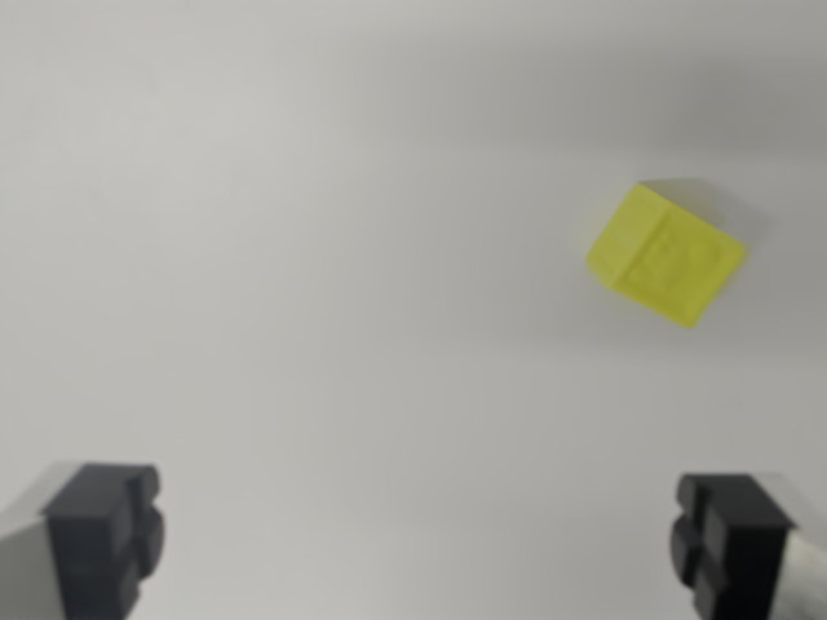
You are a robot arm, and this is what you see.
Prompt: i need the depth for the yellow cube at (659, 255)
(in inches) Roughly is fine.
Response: 14 inches.

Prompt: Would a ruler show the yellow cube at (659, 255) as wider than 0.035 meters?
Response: yes

